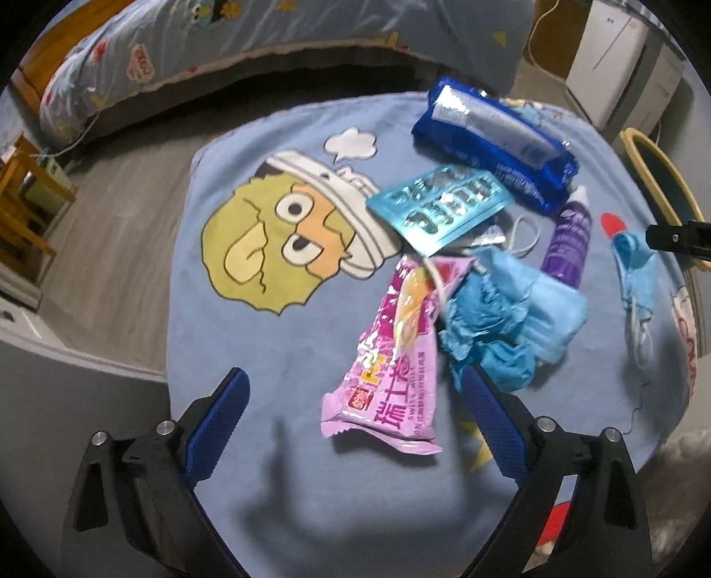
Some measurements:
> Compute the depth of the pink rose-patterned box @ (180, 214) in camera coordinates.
I can't see the pink rose-patterned box here.
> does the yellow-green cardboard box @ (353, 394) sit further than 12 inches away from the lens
I can't spot any yellow-green cardboard box.
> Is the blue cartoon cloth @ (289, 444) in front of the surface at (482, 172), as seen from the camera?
Yes.
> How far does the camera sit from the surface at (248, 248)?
7.2 inches.
